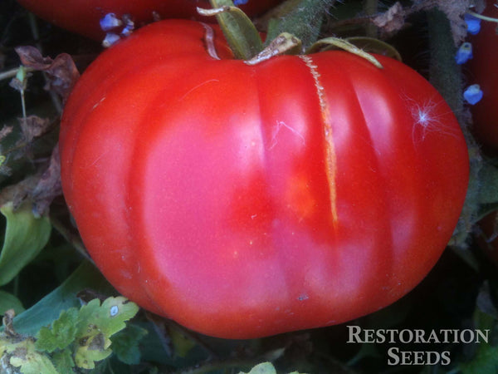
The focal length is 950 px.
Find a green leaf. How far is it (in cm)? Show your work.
Position in the image: (61, 299)
Edges: (16, 330), (100, 273)
Size in pixels = sqrt((100 - 16)^2 + (330 - 273)^2) = 102 px
Actual size ≈ 3.1 cm
Depth = focal length * actual size / size in pixels = 950 * 3.1 / 102 = 28.9 cm
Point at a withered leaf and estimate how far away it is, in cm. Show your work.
Position in the image: (47, 185)
Edges: (37, 215), (58, 146)
Size in pixels = sqrt((58 - 37)^2 + (215 - 146)^2) = 72 px
Actual size ≈ 2.1 cm
Depth = focal length * actual size / size in pixels = 950 * 2.1 / 72 = 27.7 cm
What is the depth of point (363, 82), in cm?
23.9
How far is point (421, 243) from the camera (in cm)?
24.6
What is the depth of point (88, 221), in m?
0.251
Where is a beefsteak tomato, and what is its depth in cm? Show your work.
Position in the image: (259, 179)
Edges: (63, 156), (461, 203)
Size in pixels = sqrt((461 - 63)^2 + (203 - 156)^2) = 401 px
Actual size ≈ 10.1 cm
Depth = focal length * actual size / size in pixels = 950 * 10.1 / 401 = 23.9 cm
